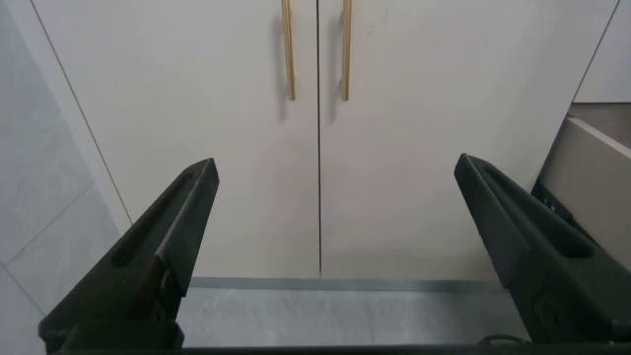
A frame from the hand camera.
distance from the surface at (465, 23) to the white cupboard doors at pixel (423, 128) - 16.8 cm.
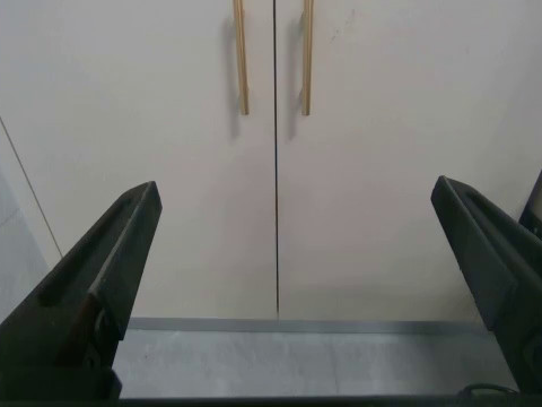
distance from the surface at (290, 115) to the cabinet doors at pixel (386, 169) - 17.2 cm.
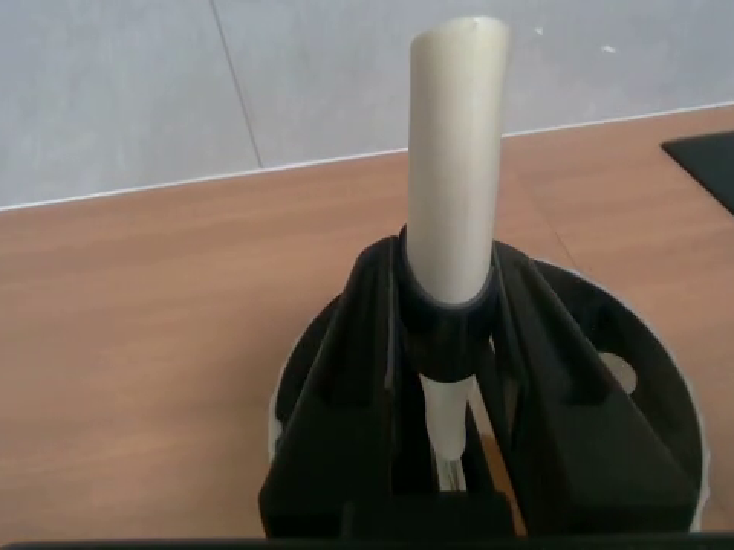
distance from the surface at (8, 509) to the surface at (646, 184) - 66.7 cm.
